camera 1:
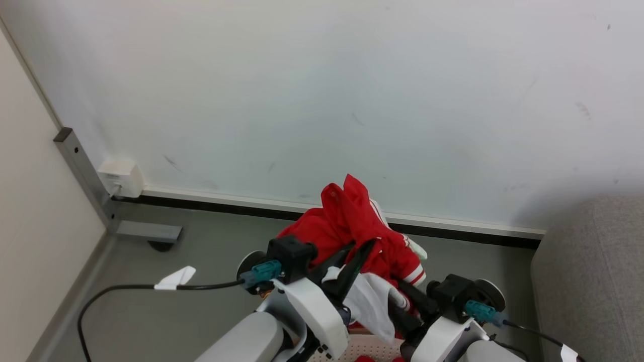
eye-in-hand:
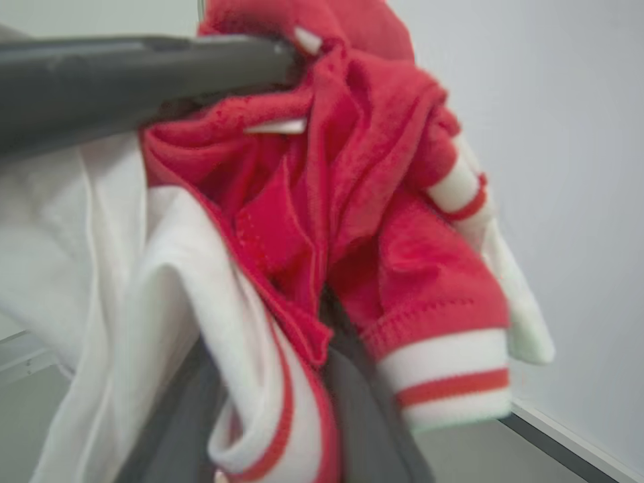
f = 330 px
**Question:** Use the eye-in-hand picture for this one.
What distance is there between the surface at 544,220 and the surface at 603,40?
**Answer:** 8.4 in

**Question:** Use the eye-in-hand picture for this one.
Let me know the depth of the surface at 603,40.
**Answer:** 15.2 in

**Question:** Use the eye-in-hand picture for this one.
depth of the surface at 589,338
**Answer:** 19.3 in

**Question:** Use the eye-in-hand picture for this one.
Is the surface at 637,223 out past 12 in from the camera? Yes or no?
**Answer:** yes

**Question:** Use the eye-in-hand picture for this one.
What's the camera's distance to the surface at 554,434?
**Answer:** 21.6 in

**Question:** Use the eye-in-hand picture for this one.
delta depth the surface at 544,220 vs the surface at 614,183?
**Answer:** 2.7 in

